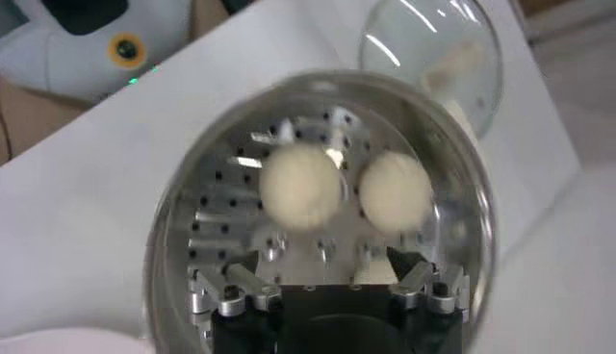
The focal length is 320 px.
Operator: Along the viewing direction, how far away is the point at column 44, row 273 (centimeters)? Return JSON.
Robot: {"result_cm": 36.2}
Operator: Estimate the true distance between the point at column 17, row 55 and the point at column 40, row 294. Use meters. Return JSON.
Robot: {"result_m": 0.734}
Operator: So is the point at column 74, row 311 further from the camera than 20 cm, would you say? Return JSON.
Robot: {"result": true}
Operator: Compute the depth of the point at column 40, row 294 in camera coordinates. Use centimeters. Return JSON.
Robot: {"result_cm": 36.2}
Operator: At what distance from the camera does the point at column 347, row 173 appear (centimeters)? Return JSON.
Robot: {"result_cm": 31.4}
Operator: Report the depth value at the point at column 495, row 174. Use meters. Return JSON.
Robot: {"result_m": 0.569}
